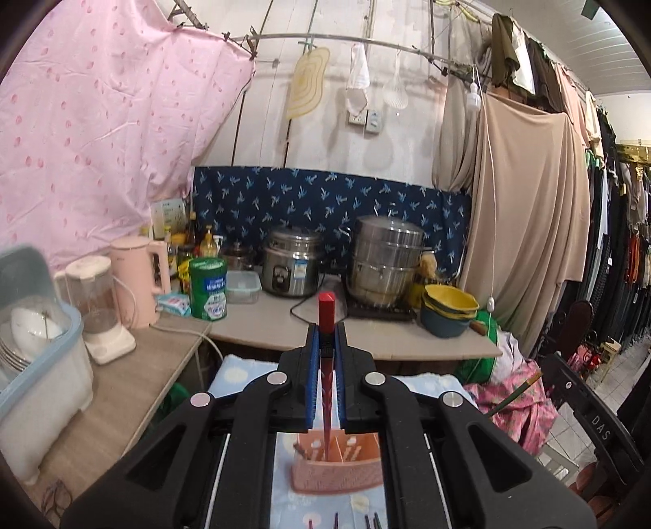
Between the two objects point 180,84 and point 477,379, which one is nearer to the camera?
point 180,84

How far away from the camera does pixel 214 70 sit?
805 mm

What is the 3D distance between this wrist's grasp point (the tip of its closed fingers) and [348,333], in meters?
0.716

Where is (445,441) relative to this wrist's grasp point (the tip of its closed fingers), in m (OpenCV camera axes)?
(0.033, 0.014, -0.080)

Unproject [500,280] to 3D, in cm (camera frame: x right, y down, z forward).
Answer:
(95.6, 8.8, 113.0)

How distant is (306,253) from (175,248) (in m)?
0.563

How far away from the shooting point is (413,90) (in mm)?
1100

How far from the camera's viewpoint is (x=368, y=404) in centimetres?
7.0

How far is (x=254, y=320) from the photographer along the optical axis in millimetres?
805

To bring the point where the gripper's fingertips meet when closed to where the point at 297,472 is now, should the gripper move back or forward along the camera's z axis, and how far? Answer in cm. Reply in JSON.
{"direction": "forward", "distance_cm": 14.1}

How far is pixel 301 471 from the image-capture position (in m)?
0.262

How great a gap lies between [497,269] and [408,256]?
663 millimetres

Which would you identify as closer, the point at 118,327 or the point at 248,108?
the point at 118,327

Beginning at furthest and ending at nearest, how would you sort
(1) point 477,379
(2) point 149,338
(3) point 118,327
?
(1) point 477,379 > (2) point 149,338 > (3) point 118,327

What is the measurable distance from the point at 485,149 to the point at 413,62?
67.5 centimetres

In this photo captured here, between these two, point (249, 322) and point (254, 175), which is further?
point (254, 175)

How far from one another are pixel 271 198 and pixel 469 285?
3.599ft

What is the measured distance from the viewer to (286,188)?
1.140 metres

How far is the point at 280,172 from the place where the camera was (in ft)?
3.659

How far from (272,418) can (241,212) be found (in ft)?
4.040

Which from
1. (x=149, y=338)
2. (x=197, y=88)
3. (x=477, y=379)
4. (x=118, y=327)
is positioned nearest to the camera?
(x=118, y=327)

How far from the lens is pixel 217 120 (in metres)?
1.029

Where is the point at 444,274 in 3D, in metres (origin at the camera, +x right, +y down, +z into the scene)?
(0.584, 0.049, 1.140)

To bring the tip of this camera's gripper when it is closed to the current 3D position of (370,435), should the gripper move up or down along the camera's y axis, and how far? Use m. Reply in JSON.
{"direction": "down", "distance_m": 0.240}

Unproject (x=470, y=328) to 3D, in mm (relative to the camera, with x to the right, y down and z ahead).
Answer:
(633, 282, 940)

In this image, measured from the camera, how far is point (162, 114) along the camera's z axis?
71.0cm

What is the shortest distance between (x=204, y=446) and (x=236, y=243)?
3.937 ft
